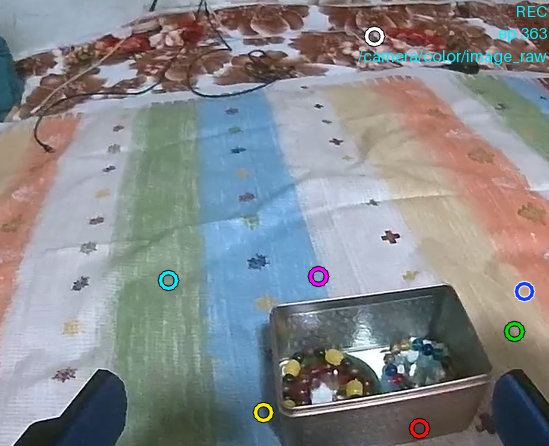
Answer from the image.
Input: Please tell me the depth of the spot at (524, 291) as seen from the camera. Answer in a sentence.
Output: It's about 0.387 meters away.
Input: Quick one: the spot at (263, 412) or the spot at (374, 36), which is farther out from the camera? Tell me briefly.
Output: Probably the spot at (374, 36).
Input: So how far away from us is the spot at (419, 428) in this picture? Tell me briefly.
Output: About 0.272 meters.
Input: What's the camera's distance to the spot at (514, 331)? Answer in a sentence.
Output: It's 0.350 meters away.
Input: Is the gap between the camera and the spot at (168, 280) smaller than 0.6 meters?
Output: yes
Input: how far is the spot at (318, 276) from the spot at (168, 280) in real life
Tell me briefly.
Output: Looks like 0.145 meters.
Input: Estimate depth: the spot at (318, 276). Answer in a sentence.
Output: It's roughly 0.428 meters from the lens.
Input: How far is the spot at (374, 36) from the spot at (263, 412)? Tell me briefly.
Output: Roughly 0.870 meters in a straight line.
